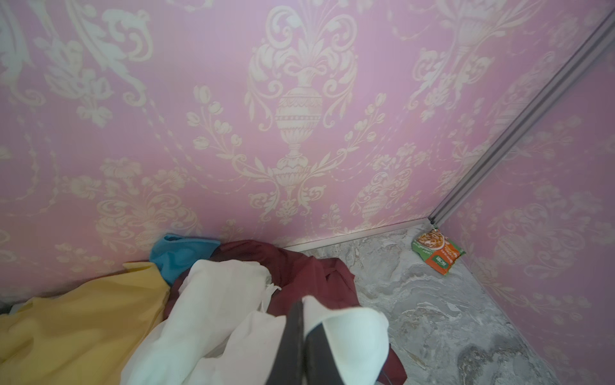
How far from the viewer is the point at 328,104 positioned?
1.200ft

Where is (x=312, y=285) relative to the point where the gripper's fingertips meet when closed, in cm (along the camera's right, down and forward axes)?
(1.5, 13.2, 34.6)

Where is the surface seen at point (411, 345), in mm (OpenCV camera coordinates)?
(252, 346, 511)

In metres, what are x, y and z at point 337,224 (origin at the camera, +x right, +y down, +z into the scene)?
(0.097, 0.098, 0.649)

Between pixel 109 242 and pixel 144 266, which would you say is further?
pixel 144 266

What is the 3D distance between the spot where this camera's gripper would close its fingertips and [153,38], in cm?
31.0

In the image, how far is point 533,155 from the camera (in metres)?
0.557

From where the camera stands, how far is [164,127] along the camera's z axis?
1.024 ft

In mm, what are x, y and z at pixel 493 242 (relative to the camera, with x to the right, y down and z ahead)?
(581, 155, 665)

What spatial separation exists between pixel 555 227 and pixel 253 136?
2.454 ft

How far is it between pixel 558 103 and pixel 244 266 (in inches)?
30.83

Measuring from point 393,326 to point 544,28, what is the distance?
642 millimetres

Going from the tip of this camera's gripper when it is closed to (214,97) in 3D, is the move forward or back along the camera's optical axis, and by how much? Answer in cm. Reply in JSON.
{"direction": "forward", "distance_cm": 21.2}

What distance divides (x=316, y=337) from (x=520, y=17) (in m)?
0.559

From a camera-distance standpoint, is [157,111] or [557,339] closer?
[157,111]

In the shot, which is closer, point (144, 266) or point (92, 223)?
point (92, 223)

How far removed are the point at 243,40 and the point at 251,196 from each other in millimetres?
270

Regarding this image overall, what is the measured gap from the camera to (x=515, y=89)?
483mm

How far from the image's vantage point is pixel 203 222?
46.9 centimetres

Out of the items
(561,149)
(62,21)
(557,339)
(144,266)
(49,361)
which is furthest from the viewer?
(557,339)

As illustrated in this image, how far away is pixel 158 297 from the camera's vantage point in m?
0.433

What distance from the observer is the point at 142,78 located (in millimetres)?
265

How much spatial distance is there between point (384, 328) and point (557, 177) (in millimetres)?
703

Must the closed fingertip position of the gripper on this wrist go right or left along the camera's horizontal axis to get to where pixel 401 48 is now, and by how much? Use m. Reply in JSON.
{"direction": "right", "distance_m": 0.151}

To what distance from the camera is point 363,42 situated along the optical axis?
0.315 m

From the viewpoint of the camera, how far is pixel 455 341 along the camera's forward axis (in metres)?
0.532

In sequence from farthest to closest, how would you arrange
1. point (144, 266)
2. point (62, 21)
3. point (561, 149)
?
point (561, 149)
point (144, 266)
point (62, 21)
